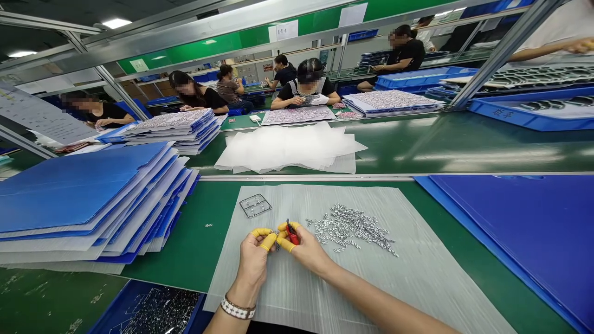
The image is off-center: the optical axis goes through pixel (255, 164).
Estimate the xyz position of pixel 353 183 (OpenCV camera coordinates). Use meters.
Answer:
(0.348, 0.087, 0.511)

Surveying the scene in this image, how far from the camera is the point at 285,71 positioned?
2.169 metres

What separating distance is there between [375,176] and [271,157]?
403 mm

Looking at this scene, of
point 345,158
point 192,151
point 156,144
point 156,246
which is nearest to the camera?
point 156,246

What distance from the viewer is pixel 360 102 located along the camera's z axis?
1025 millimetres

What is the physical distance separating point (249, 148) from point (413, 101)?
1.093m

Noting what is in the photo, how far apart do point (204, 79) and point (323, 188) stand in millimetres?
5921

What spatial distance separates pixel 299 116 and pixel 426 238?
3.323 feet

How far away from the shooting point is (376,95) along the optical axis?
1.085 m

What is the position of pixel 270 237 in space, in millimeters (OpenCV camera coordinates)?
(32, 208, 309)

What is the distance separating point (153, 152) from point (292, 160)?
1.706ft

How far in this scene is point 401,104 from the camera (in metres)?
0.891

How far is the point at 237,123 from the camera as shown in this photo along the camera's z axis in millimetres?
1245

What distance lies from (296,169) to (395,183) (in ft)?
1.078

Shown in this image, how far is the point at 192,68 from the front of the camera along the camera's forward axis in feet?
9.212

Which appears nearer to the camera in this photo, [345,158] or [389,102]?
[345,158]

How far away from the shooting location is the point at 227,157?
733 mm

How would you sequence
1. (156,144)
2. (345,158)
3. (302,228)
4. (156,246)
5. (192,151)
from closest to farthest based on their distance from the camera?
(302,228), (156,246), (156,144), (345,158), (192,151)

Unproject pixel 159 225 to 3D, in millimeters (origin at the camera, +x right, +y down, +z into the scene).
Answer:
(-286, 239, 427)

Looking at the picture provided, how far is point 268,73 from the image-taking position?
14.170 feet

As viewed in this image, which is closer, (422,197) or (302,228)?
(302,228)

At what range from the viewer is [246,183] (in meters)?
0.584

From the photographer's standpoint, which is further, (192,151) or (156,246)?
(192,151)
